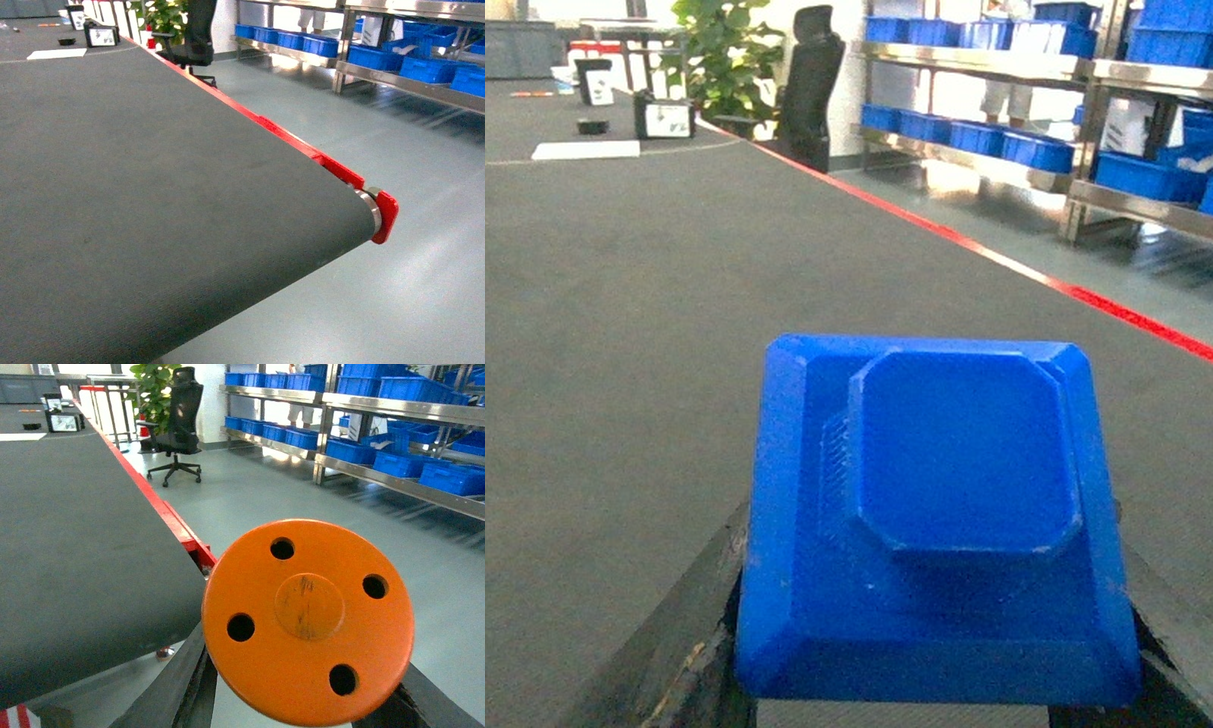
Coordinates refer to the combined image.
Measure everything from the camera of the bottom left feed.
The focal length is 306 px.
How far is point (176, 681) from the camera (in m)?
0.07
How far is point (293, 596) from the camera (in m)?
0.07
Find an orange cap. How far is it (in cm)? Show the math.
Position in the image: (309, 618)
Endpoints: (203, 622), (413, 622)
Size in the image = 413 - 203 = 210 px
True size ~ 4.5 cm
Distance = focal length * true size / size in the image = 306 * 4.5 / 210 = 6.6 cm
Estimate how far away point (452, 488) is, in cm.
218.4
